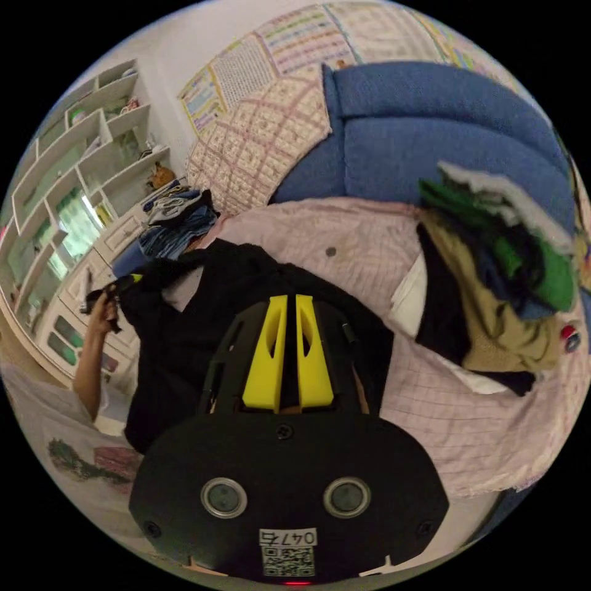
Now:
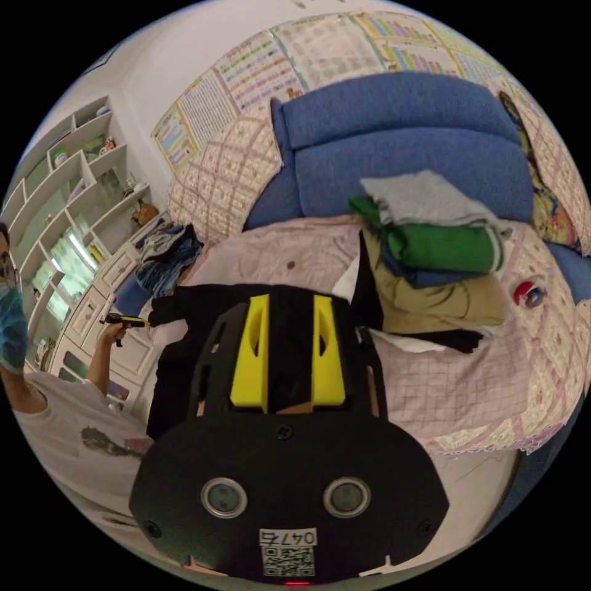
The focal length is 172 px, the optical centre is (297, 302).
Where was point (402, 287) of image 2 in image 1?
[508, 315]
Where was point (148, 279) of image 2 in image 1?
[152, 246]
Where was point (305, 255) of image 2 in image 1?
[350, 242]
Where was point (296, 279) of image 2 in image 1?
[338, 270]
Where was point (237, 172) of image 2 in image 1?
[273, 133]
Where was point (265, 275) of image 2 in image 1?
[295, 258]
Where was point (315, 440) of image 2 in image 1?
on the gripper
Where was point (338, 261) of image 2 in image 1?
[397, 258]
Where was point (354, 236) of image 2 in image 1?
[410, 229]
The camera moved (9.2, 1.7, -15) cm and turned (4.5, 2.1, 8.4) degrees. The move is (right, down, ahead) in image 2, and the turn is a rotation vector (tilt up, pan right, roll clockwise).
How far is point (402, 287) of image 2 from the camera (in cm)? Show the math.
Same point in image 1: (508, 315)
Lens distortion: too large to triangulate
Estimated depth ≈ 28.0 cm
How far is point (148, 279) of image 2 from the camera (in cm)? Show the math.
Same point in image 1: (152, 246)
Lens distortion: too large to triangulate
Estimated depth ≈ 96.4 cm
